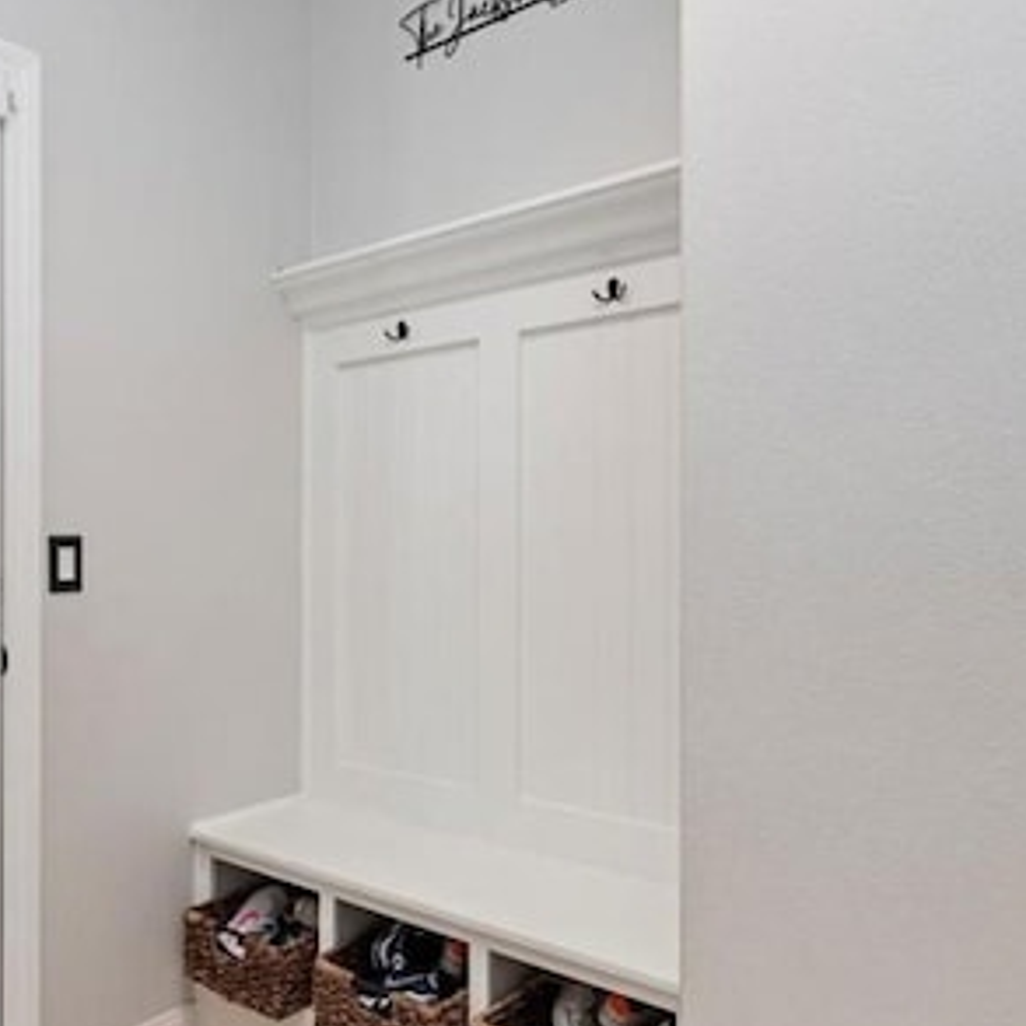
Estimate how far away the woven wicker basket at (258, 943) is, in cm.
192.3
